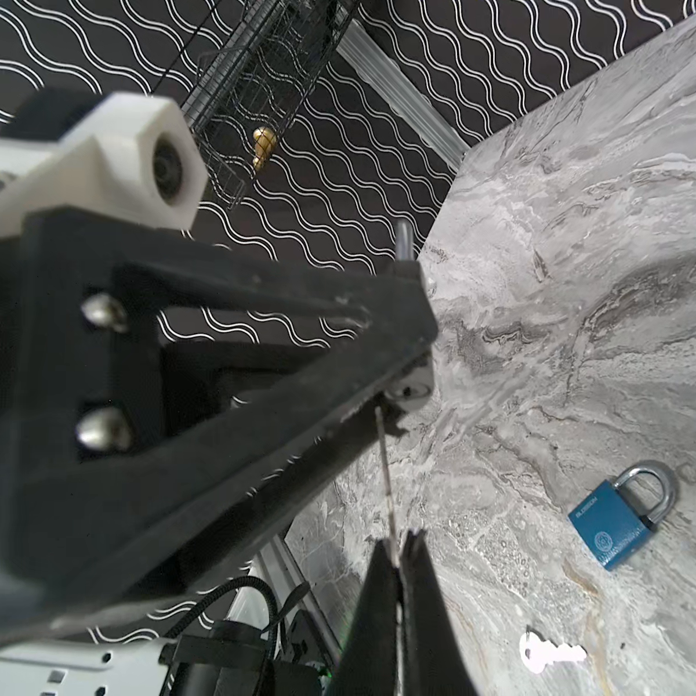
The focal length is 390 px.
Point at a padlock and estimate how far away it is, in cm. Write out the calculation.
Pixel: (613, 530)
Edges: (586, 544), (671, 471)
Apparent size = sqrt((671 - 586)^2 + (544 - 471)^2) = 112 px
True size ≈ 6.5 cm
Distance = focal length * true size / apparent size = 390 * 6.5 / 112 = 22.6 cm
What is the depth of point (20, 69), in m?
0.461
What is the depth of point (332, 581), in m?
0.441
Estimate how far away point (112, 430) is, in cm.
6.1
